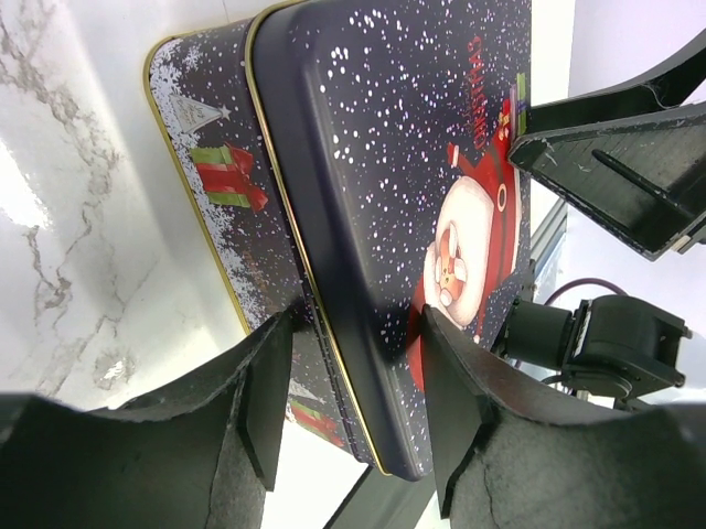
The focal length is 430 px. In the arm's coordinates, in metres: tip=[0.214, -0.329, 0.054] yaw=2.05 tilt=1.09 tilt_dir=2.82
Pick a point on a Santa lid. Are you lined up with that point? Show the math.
Santa lid: at (375, 165)
Spot straight below the gripper: (354, 320)
Gap right in the picture ≈ -0.016 m (measured parallel to the ground, though from here the point appears right of the landing spot)
Gap up in the picture ≈ 0.052 m
Picture right, in the arm's axes = (cos(yaw), sin(yaw)) = (cos(2.05), sin(2.05)) = (-0.461, 0.887)
Picture up, in the arm's axes = (-sin(yaw), cos(yaw)) = (-0.887, -0.461)
Move = gap right × picture right + gap up × picture up = -0.016 × (-0.461, 0.887) + 0.052 × (-0.887, -0.461) = (-0.039, -0.038) m
Goal = tip + move = (0.214, -0.329) + (-0.039, -0.038) = (0.175, -0.367) m
Length of the move = √((-0.039)² + (-0.038)²) = 0.054 m
Lined up (within 0.02 m)? 0.054 ≥ 0.02, so no
